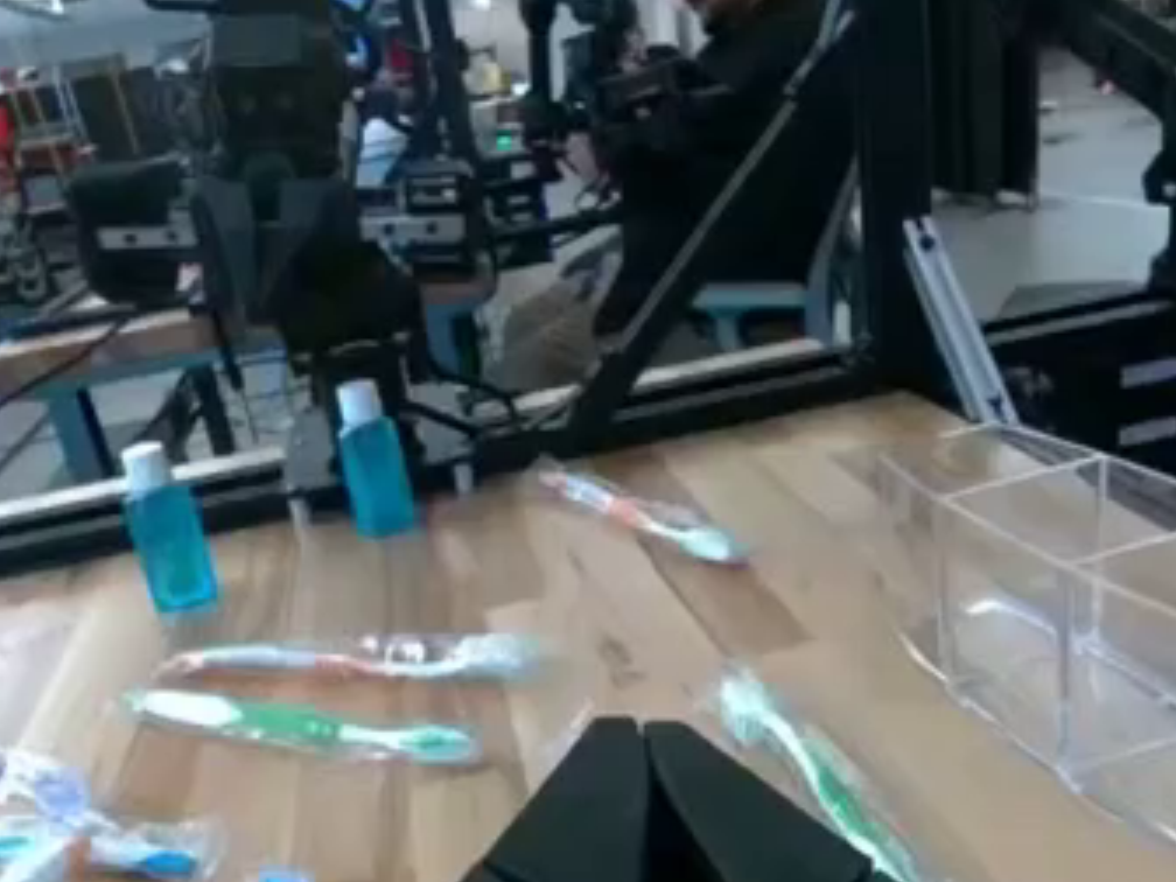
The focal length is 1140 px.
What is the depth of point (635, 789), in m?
0.090
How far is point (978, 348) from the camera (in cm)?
69.7
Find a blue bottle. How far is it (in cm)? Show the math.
Pixel: (162, 502)
Edges: (143, 446), (187, 608)
Size in pixels = √((187 - 143)² + (608 - 446)²) = 168 px
Real size ≈ 9.2 cm
Distance from the camera = focal length × real size / size in pixels = 1140 × 9.2 / 168 = 62.4 cm
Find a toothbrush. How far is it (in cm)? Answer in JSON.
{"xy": [295, 726], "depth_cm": 47.8}
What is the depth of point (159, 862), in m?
0.406
